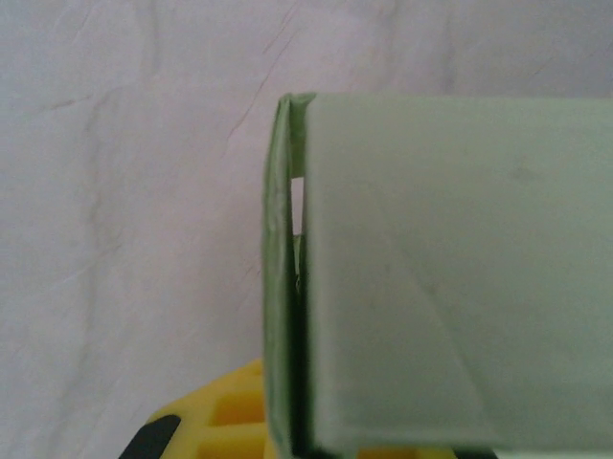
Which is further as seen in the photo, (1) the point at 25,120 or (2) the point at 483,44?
(2) the point at 483,44

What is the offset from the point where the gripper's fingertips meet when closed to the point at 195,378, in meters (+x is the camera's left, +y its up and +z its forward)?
(0.050, -0.034, 0.082)

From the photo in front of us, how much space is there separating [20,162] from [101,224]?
4.4 centimetres

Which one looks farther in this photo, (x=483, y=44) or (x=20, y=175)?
(x=483, y=44)

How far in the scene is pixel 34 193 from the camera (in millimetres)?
165

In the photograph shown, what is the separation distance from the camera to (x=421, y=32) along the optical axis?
185 millimetres

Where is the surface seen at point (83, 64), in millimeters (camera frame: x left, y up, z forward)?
(97, 75, 167)

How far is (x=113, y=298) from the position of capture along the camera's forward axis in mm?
170

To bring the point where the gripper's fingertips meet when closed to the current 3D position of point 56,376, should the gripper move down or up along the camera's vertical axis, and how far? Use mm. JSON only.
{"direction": "down", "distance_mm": 31}

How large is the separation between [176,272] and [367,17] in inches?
5.99

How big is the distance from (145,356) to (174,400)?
25 millimetres

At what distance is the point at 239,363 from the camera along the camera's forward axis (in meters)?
0.177

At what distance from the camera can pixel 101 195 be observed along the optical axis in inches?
6.64

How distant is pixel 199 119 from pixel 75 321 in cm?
10.8

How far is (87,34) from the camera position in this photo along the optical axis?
0.167 meters

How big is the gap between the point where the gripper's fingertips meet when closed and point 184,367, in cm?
10.2

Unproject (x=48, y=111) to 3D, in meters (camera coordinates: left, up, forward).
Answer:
(0.112, 0.053, 0.165)

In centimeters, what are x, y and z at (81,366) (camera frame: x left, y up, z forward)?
(9.9, -6.2, 16.9)

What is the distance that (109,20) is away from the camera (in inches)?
6.60

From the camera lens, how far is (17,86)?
164mm

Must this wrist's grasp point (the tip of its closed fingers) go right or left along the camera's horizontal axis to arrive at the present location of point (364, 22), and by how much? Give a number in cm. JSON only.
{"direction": "right", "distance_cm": 3.0}

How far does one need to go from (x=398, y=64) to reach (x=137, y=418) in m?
0.209

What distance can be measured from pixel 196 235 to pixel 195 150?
3.9 cm

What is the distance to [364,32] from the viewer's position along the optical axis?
181 millimetres
